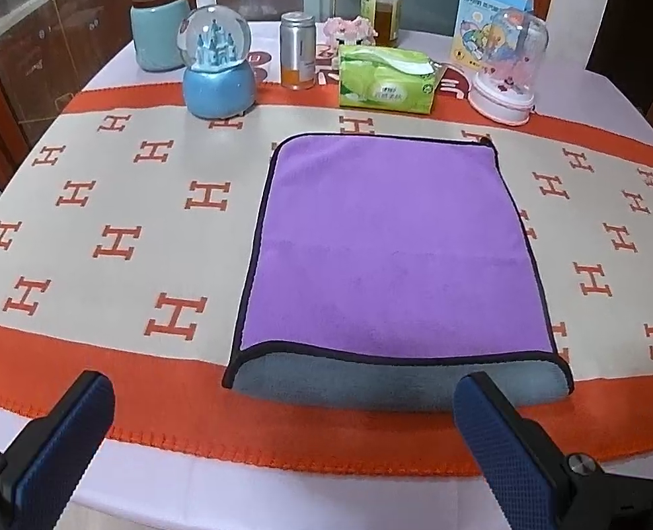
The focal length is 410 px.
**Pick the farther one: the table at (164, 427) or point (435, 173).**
Point (435, 173).

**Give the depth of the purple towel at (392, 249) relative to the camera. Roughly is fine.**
40 centimeters.

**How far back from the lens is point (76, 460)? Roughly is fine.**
8 centimeters.

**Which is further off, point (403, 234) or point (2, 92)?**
Point (2, 92).

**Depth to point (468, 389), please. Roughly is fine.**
11 centimeters.

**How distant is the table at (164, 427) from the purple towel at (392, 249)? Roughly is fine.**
26 centimeters.

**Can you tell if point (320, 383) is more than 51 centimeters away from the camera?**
No.

